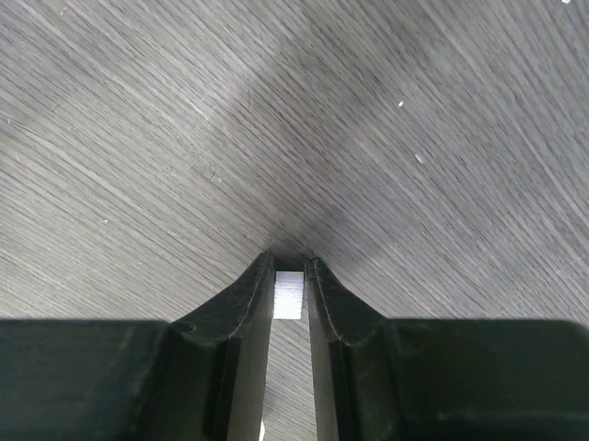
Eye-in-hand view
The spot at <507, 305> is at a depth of seventeen centimetres.
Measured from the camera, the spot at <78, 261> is fifteen centimetres away.
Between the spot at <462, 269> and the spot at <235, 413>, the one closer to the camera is the spot at <235, 413>.
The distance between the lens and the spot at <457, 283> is sixteen centimetres.
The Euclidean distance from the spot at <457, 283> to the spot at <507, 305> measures three centimetres.
